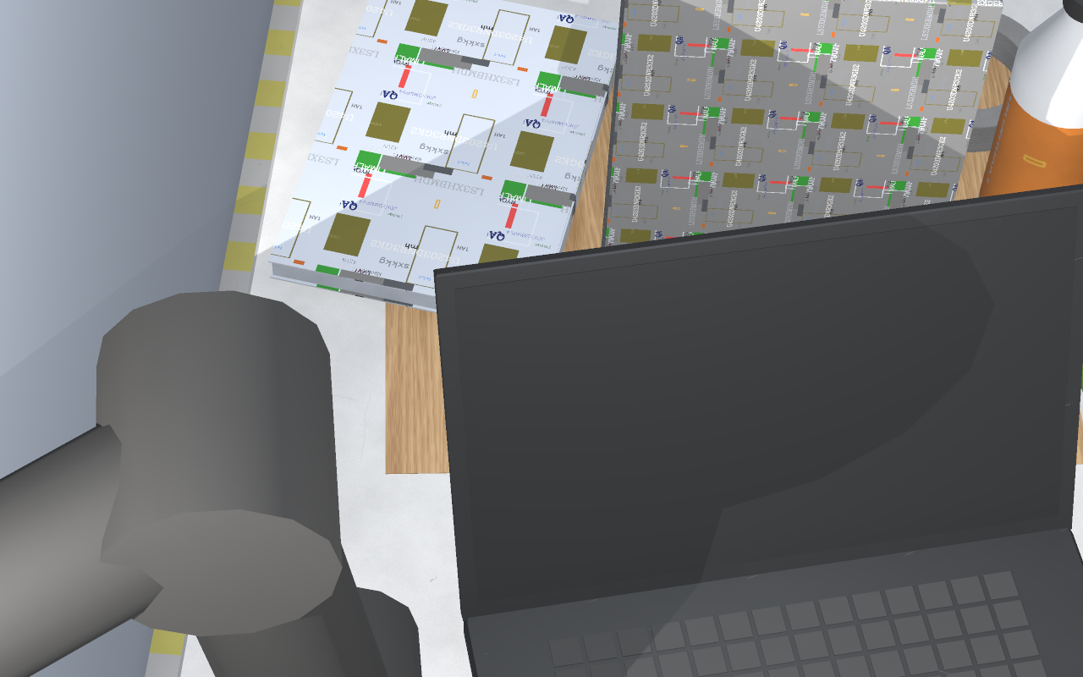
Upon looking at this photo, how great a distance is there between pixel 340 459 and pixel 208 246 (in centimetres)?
111.9

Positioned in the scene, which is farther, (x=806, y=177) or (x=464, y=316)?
(x=806, y=177)

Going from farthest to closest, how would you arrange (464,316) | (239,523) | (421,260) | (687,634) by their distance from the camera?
(421,260) → (687,634) → (464,316) → (239,523)

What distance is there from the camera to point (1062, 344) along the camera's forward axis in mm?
1379

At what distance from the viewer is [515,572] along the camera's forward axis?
1.386 m

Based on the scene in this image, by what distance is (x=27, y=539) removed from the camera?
3.100ft

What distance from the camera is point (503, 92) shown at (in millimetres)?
1616

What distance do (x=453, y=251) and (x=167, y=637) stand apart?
97.5cm

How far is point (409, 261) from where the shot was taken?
5.031 ft

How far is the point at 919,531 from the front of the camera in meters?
1.424

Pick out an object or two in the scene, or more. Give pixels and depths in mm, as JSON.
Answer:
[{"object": "book", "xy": [448, 145], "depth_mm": 1588}]

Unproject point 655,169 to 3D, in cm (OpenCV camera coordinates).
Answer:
(6.3, -9.4, 141.0)

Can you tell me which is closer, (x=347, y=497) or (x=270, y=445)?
(x=270, y=445)

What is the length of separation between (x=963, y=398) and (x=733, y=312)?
14.7 cm

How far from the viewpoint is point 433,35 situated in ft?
5.390

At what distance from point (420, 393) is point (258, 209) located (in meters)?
1.249

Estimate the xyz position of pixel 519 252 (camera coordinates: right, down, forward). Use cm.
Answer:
(-1.4, -5.2, 154.0)

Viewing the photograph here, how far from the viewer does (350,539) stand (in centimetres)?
143.7
